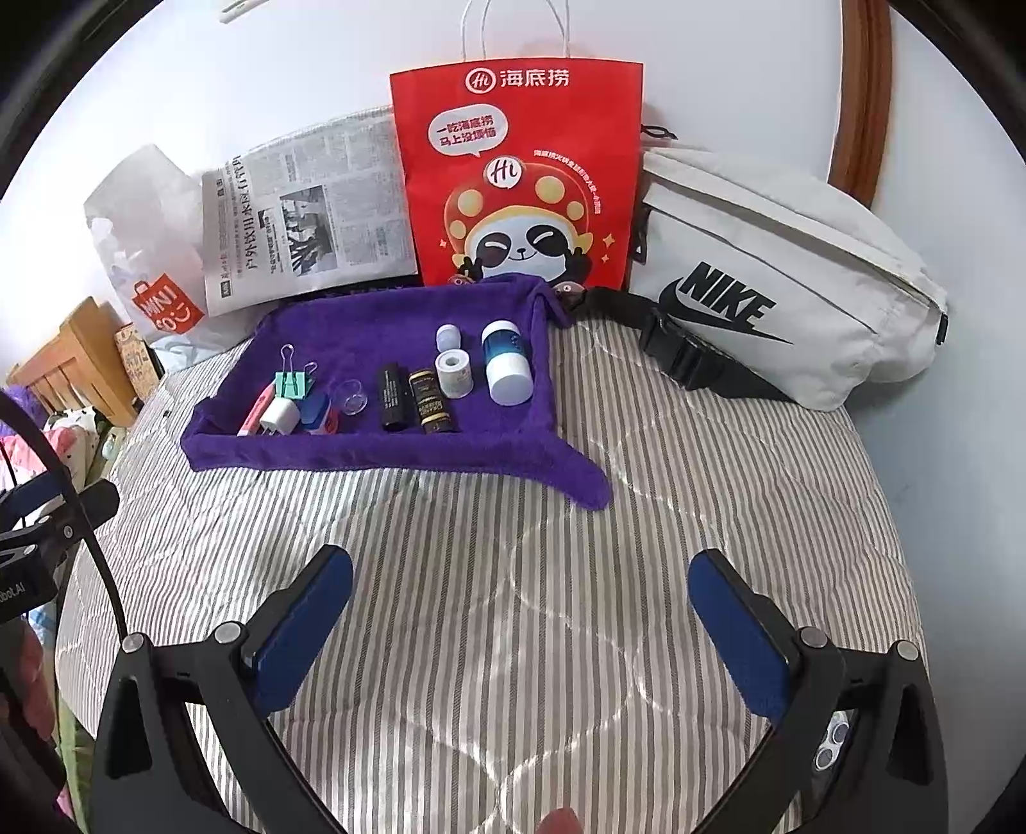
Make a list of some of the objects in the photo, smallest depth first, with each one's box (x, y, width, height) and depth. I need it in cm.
white Nike bag: [630, 148, 317, 263], 26.0 cm
small white bottle: [482, 320, 52, 86], 30.2 cm
red paper bag: [391, 58, 252, 230], 30.9 cm
white tape roll: [435, 349, 38, 50], 31.7 cm
black cylindrical tube: [378, 363, 32, 69], 33.5 cm
newspaper: [203, 108, 214, 208], 33.7 cm
clear round plastic container: [335, 379, 33, 37], 34.3 cm
teal binder clip: [274, 344, 43, 57], 34.3 cm
purple fabric tray: [181, 275, 429, 234], 40.3 cm

